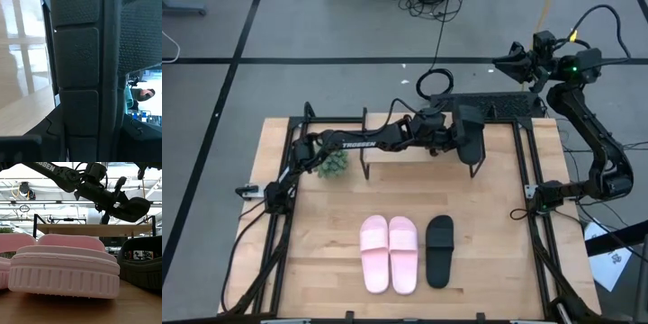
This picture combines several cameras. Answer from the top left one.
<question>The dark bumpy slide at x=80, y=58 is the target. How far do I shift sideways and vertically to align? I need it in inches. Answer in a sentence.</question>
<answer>For a straight-on approach to the dark bumpy slide at x=80, y=58, shift the end effector 0.3 inches to the left and 1.7 inches up.</answer>
